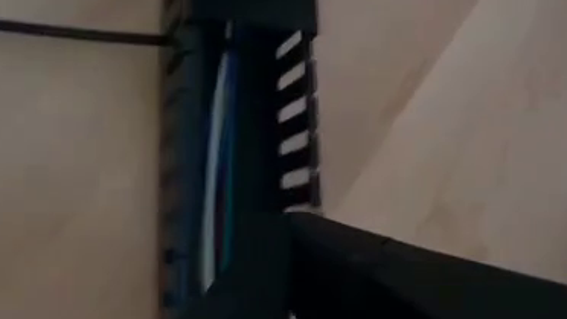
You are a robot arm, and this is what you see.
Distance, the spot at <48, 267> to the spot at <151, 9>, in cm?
Approximately 11.4 cm

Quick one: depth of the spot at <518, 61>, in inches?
Approximately 11.8 in

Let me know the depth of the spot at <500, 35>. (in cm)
Approximately 29.8 cm

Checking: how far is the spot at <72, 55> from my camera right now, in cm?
Approximately 19.2 cm

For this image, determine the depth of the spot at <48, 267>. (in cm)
Approximately 17.5 cm

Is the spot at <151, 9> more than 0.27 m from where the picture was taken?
No

